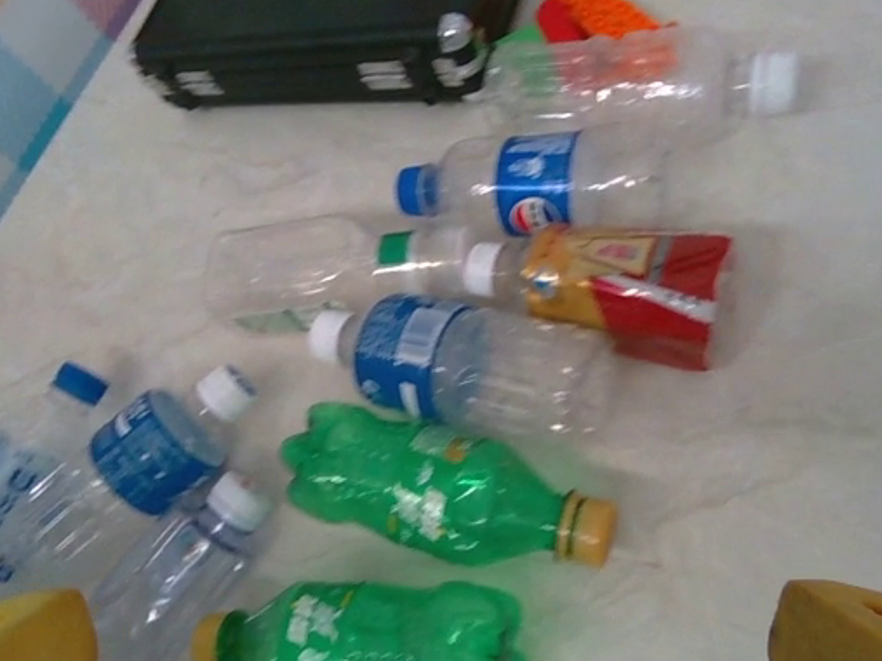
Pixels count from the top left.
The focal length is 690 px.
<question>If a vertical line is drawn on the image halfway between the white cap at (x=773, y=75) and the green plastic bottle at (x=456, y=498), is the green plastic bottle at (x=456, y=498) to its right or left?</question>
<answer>left</answer>
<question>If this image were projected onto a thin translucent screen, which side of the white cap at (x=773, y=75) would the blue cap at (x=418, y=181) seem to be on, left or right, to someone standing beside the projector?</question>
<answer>left</answer>
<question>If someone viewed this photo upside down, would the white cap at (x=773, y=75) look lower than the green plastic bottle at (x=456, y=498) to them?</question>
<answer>yes</answer>
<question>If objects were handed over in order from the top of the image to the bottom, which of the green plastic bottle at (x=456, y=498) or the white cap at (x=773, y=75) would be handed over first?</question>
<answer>the white cap</answer>
